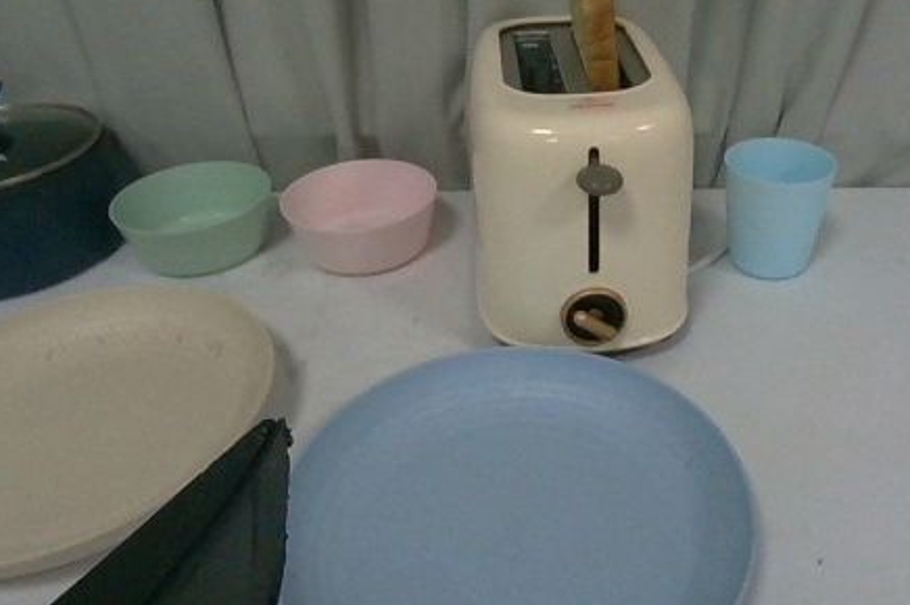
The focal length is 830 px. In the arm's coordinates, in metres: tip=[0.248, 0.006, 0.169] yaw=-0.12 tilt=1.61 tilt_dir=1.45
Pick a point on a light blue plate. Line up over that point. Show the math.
Light blue plate: pixel (516, 528)
Where the gripper would land: below the image
Offset right in the image ≈ -0.021 m
Offset up in the image ≈ 0.215 m
Image right, in the arm's axes = (cos(yaw), sin(yaw)) = (cos(-0.12), sin(-0.12)) = (0.993, -0.120)
Image up, in the arm's axes = (-sin(yaw), cos(yaw)) = (0.120, 0.993)
Move = offset right × image right + offset up × image up = -0.021 × (0.993, -0.120) + 0.215 × (0.120, 0.993) = (0.005, 0.216) m
Goal = tip + move = (0.248, 0.006) + (0.005, 0.216) = (0.253, 0.222) m
Length of the move = √(0.005² + 0.216²) = 0.216 m
Already lined up (within 0.02 m)? 0.216 ≥ 0.02, so no
